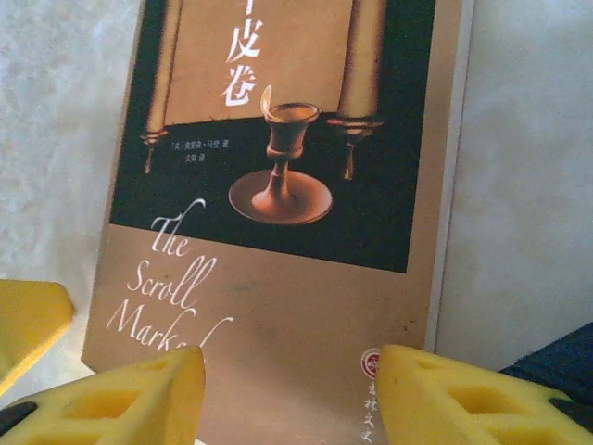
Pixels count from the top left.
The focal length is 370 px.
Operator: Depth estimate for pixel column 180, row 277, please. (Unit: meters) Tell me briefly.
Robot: About 0.133 meters from the camera.
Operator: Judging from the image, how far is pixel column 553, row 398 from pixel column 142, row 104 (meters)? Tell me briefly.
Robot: roughly 0.170 meters
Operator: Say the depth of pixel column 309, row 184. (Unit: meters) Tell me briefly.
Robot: I'd estimate 0.111 meters.
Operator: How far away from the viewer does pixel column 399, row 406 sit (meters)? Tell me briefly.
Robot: Approximately 0.085 meters.
